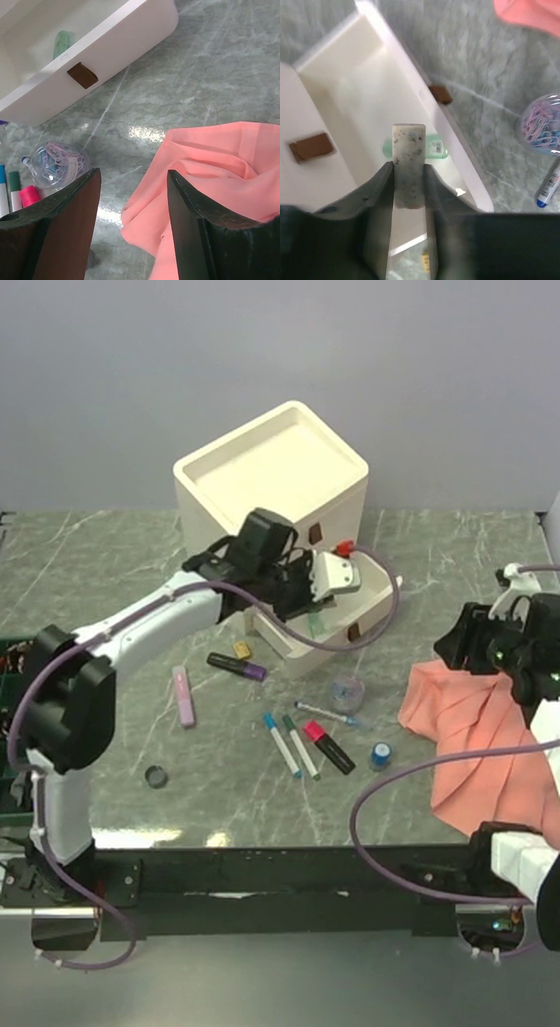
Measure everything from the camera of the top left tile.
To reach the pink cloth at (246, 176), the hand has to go right.
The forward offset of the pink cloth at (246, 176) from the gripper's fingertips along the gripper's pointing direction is 2.0 inches.
